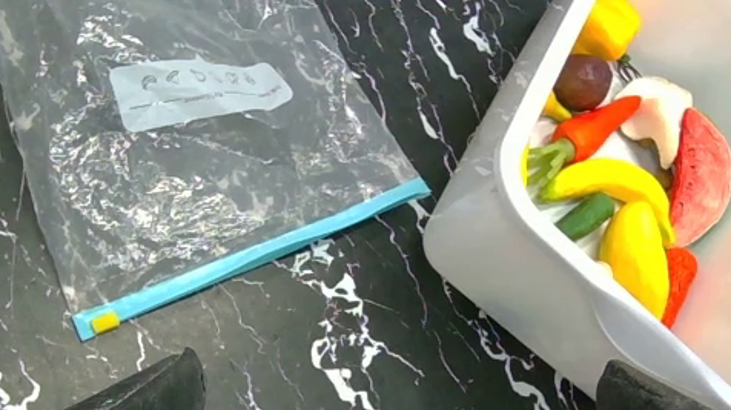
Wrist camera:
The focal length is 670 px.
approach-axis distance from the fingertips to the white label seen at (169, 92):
30.6 cm
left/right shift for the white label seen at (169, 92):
16.0 cm to the left
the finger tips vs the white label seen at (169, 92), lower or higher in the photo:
lower
